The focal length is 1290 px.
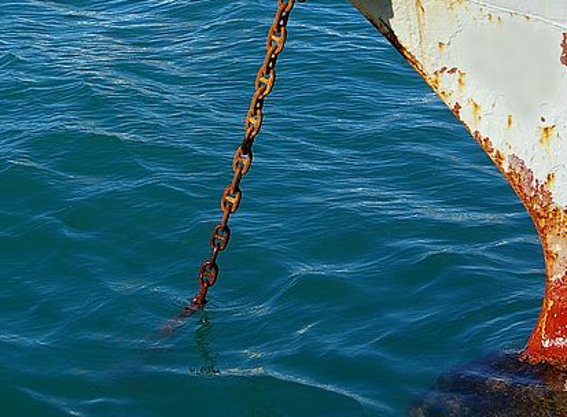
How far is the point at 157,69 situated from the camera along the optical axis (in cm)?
855

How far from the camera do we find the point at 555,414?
4.65 metres

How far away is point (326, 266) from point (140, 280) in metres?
0.85

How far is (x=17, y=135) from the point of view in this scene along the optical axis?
735 cm

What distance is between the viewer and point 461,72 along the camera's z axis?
417 centimetres

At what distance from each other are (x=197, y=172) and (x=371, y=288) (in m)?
1.51

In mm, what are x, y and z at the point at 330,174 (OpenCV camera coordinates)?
(252, -182, 6969)

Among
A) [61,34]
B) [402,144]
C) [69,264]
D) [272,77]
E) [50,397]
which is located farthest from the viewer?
[61,34]

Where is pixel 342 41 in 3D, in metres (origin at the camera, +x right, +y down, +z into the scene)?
(0.42, -1.18, 9.12)

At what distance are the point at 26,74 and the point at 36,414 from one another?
3.93 meters

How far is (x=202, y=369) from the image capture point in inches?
206

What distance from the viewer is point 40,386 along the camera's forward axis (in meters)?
5.07

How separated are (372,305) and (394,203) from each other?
107 cm

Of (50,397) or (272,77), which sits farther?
(50,397)

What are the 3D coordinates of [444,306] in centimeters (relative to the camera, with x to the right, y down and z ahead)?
(70, 43, 566)

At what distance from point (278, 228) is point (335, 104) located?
6.01 feet

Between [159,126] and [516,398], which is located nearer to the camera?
[516,398]

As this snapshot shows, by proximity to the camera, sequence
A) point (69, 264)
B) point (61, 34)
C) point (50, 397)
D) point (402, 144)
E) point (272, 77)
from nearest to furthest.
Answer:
point (272, 77) → point (50, 397) → point (69, 264) → point (402, 144) → point (61, 34)

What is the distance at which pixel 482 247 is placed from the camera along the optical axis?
20.3ft

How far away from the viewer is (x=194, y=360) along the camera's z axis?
530 cm

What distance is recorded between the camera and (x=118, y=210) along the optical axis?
648 centimetres

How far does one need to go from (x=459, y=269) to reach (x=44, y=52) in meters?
4.00

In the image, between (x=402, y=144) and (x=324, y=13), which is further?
(x=324, y=13)
